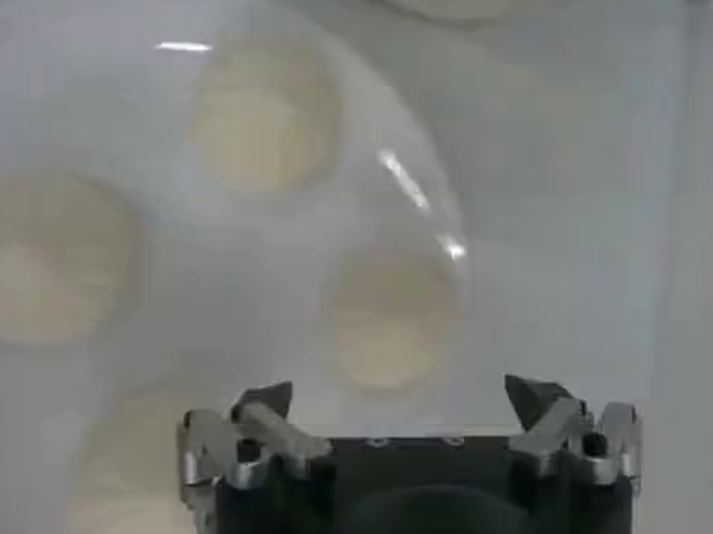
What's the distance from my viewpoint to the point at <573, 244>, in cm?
Close to 39cm.
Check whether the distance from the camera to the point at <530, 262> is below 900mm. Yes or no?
Yes
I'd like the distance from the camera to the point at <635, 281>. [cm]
Roughly 41cm from the viewpoint.
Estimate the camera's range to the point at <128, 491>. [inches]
I'd say 10in.
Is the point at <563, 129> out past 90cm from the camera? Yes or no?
No
